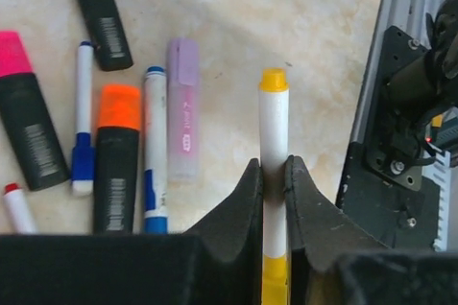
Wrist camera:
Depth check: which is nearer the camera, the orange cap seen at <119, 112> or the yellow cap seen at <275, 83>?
The yellow cap
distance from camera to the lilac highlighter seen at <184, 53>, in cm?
32.6 centimetres
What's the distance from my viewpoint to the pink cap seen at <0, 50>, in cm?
25.8 centimetres
